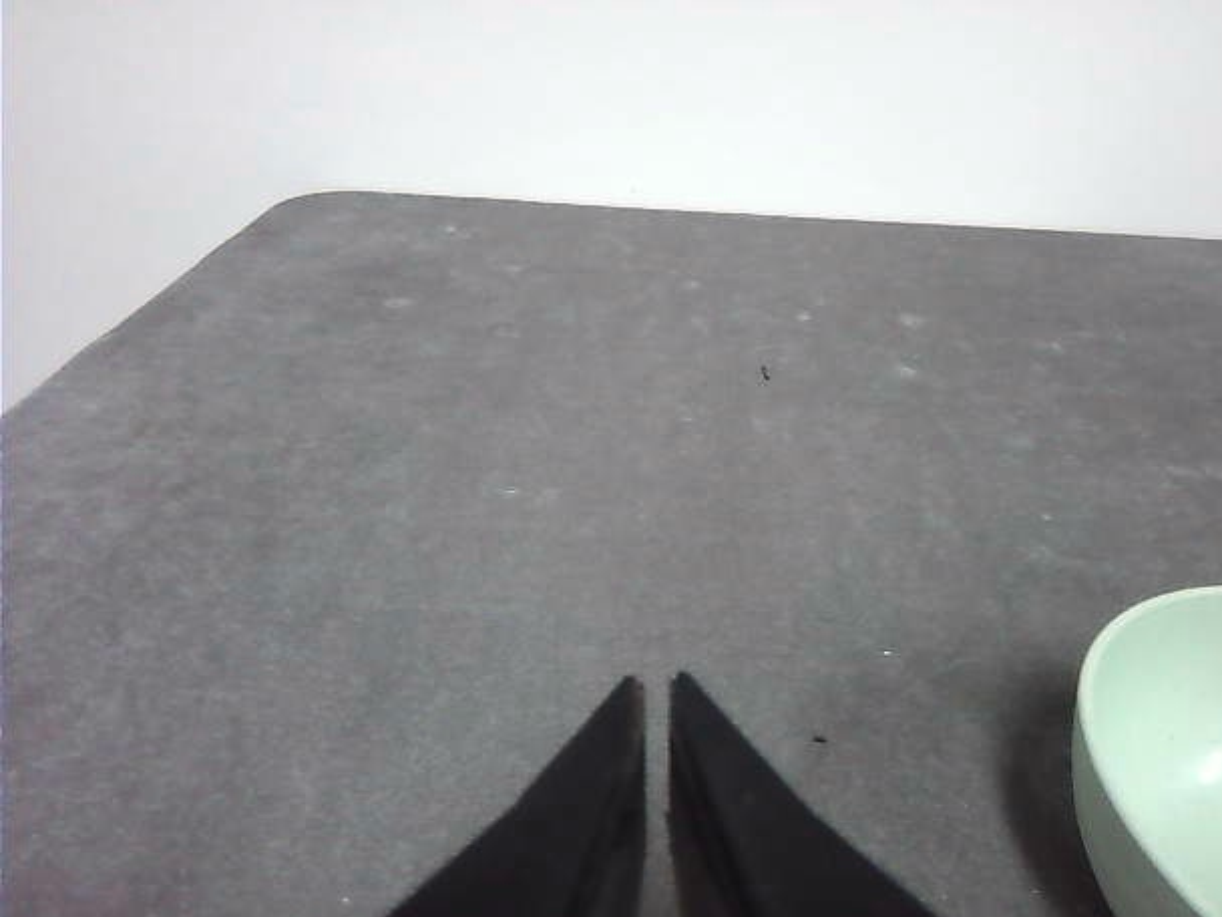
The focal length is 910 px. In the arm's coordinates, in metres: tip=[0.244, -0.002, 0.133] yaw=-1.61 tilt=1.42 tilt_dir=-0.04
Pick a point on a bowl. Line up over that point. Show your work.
Bowl: at (1180, 694)
Where the gripper would land: below the image
Error right in the image ≈ 0.145 m
Error up in the image ≈ 0.099 m
Image right, in the arm's axes = (cos(yaw), sin(yaw)) = (cos(-1.61), sin(-1.61)) = (-0.039, -0.999)
Image up, in the arm's axes = (-sin(yaw), cos(yaw)) = (0.999, -0.039)
Move = error right · image right + error up · image up = 0.145 · (-0.039, -0.999) + 0.099 · (0.999, -0.039) = (0.093, -0.149) m
Target = tip + move = (0.244, -0.002) + (0.093, -0.149) = (0.337, -0.151) m
Length of the move = √(0.093² + (-0.149)²) = 0.176 m
Already lined up (within 0.02 m)? 0.176 ≥ 0.02, so no
